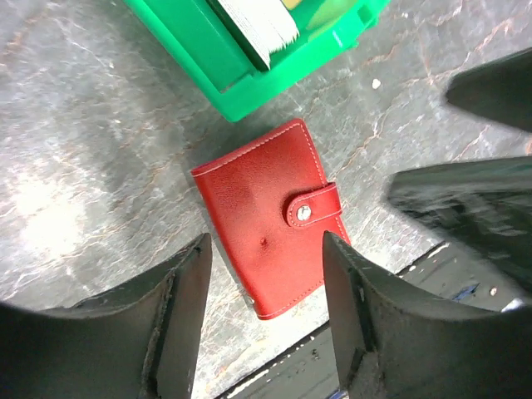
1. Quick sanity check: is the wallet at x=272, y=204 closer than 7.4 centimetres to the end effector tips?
Yes
